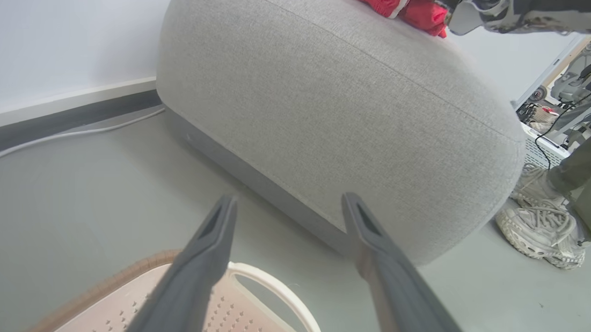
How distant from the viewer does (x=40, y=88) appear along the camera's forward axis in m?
0.43

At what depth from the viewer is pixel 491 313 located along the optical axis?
526mm

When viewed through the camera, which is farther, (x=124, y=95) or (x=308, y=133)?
(x=124, y=95)

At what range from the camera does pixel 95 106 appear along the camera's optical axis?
52.0cm

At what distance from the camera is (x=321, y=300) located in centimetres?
42.0

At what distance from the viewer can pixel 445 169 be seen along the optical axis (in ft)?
0.97

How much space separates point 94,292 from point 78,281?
0.18 meters

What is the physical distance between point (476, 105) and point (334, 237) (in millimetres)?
261

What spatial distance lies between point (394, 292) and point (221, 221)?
2.23 inches

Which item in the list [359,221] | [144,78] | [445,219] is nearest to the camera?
[359,221]

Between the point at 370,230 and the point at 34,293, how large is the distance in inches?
16.26

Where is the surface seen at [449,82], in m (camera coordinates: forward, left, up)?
(0.305, -0.179, 0.097)

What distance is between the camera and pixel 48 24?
1.261 feet

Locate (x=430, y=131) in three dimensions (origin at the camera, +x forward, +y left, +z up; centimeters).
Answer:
(29.4, -15.3, 3.9)

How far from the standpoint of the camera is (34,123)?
17.20 inches

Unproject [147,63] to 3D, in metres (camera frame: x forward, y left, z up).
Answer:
(0.581, 0.326, 0.229)

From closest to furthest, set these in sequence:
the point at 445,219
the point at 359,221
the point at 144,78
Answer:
1. the point at 359,221
2. the point at 445,219
3. the point at 144,78

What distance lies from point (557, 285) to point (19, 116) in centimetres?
131.5

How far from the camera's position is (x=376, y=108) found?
0.31m

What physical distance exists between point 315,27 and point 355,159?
0.17 metres

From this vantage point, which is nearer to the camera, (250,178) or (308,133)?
(308,133)

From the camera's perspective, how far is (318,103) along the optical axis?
332 mm

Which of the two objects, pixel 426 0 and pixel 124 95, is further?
pixel 124 95
